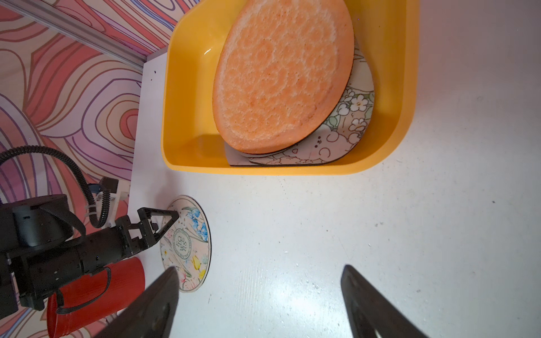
> I need the approach-axis distance from the fingertips to the textured orange coaster located at (280, 75). Answer in inches. Answer in JSON.
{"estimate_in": 8.3}
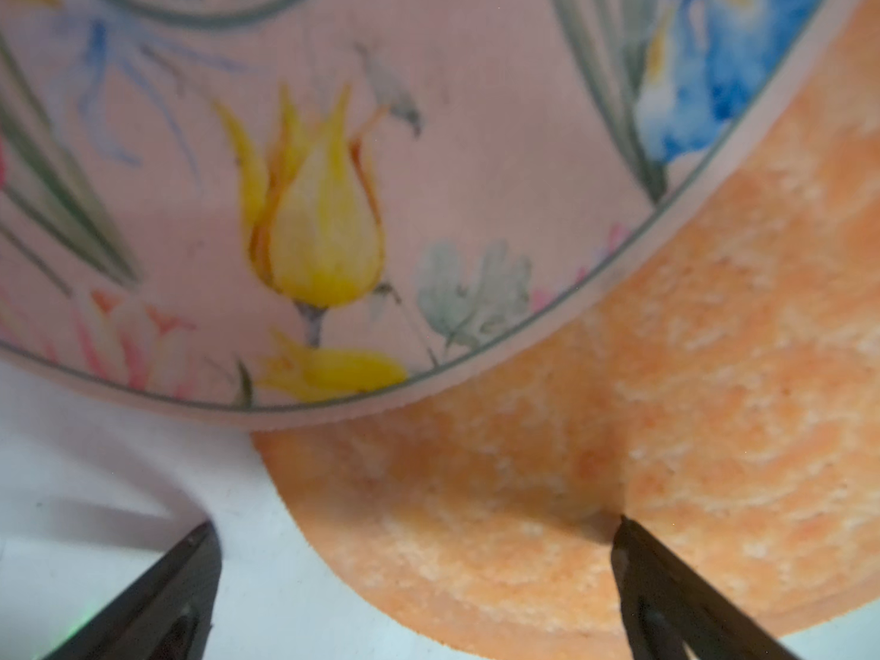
> I need the approach-axis distance from the fingertips to the orange coaster located at (702, 372). Answer in inches. Answer in JSON.
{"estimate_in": 0.3}
